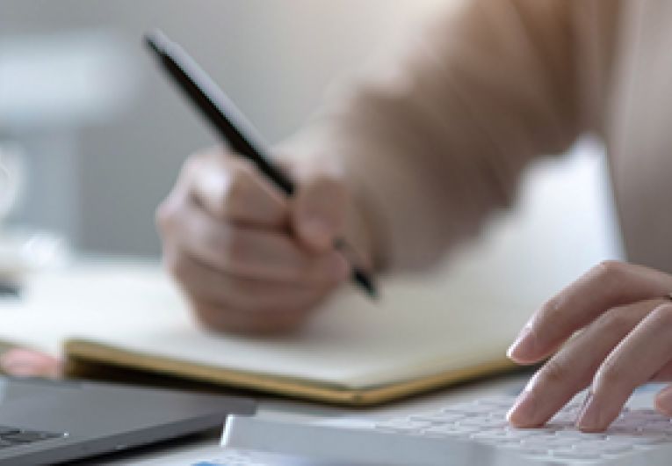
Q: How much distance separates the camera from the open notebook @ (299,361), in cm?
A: 53.5
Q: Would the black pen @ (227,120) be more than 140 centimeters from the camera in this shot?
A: No.
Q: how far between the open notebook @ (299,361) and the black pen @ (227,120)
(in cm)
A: 11.0
